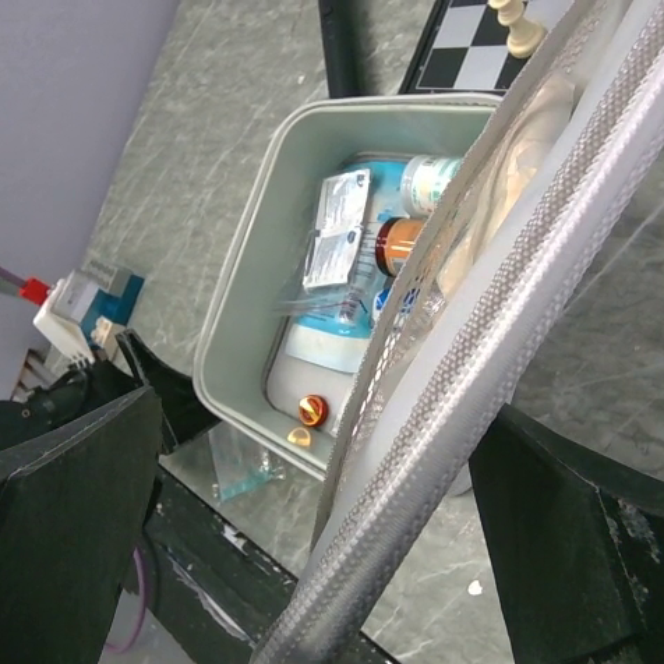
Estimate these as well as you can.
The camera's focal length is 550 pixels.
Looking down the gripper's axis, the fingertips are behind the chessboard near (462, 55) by 14.2 inches.
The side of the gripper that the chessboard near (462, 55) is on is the right.
